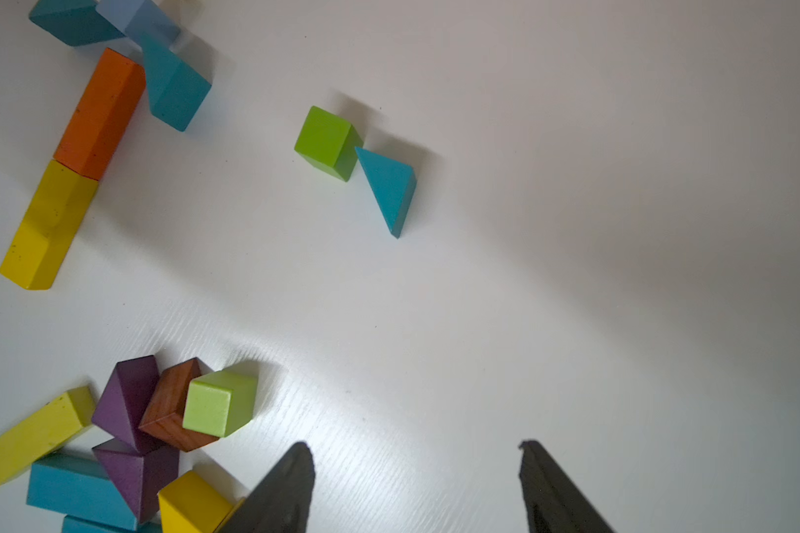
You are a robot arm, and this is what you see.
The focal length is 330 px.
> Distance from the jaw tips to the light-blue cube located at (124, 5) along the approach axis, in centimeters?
22 centimeters
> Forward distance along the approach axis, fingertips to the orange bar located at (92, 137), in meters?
0.20 meters
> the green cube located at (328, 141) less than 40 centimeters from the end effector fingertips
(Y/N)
Y
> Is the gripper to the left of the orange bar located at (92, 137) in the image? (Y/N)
N
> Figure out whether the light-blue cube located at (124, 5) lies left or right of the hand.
Left
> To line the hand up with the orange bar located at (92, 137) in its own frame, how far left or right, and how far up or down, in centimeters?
24 centimeters left / 6 centimeters up
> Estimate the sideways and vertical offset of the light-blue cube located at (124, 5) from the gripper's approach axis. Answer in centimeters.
20 centimeters left / 14 centimeters up
